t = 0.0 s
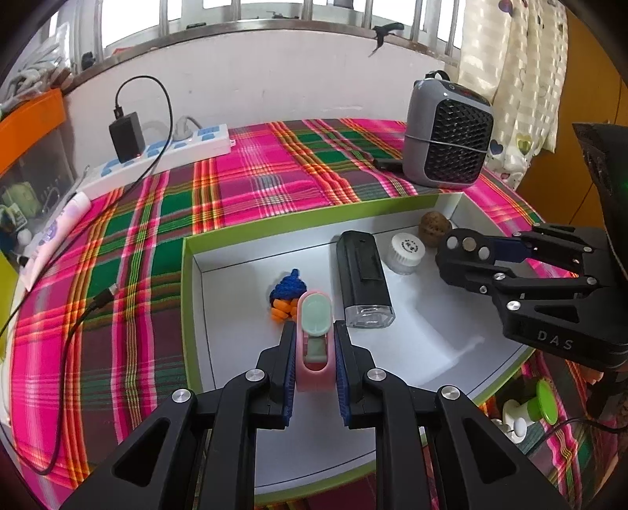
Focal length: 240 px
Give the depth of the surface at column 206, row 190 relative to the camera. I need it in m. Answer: 0.229 m
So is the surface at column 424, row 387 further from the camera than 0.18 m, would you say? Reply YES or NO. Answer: NO
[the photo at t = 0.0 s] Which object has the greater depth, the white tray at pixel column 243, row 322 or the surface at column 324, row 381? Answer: The white tray at pixel column 243, row 322
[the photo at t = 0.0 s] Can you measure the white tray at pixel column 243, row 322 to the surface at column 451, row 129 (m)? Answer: 0.264 m
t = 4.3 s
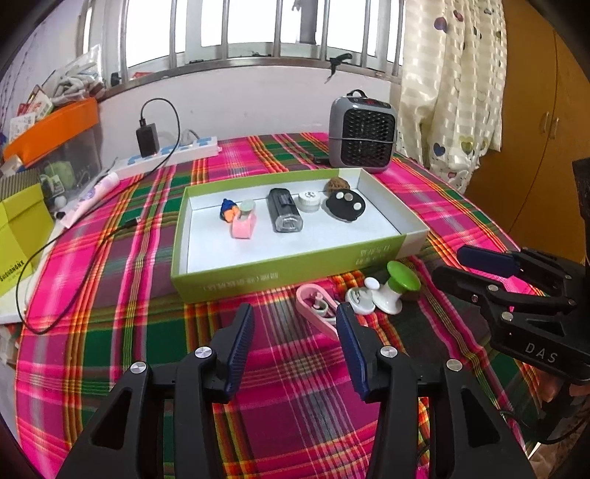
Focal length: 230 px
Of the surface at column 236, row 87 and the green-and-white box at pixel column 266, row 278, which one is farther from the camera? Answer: The surface at column 236, row 87
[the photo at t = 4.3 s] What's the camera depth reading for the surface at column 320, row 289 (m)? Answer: 0.169 m
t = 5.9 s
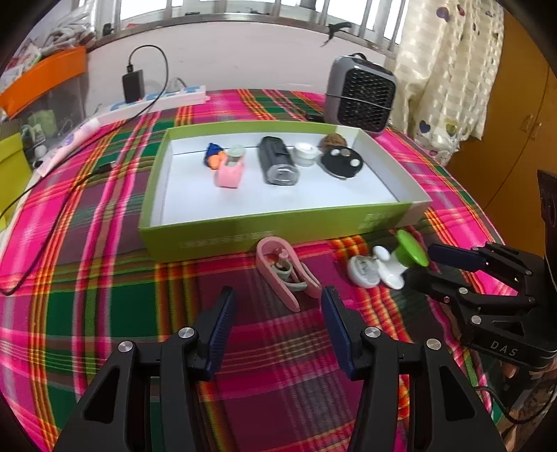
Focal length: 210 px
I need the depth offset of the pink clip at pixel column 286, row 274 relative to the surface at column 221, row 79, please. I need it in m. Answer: -0.308 m
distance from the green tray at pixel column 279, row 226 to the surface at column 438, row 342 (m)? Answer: 0.108 m
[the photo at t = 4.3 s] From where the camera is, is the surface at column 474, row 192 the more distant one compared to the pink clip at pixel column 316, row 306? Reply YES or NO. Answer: YES
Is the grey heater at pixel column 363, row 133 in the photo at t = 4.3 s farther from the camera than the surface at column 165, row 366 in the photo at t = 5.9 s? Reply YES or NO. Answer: YES
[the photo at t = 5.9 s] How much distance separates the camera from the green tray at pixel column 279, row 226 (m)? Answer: 0.133 m
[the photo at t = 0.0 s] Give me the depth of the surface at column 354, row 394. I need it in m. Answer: 0.072 m
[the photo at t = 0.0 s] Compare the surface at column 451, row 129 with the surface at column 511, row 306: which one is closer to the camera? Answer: The surface at column 511, row 306
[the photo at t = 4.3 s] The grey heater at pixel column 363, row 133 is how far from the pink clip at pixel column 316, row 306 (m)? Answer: 0.290 m
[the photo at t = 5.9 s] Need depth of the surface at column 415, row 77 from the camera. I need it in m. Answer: 0.458 m
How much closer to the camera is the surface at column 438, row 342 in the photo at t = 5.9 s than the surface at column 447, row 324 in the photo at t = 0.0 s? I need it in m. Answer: 0.084 m
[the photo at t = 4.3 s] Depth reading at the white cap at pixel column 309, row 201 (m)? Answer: 0.259 m
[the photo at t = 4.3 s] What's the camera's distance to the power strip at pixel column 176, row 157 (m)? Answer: 0.385 m
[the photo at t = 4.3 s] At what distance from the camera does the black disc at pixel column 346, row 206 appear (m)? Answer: 0.260 m
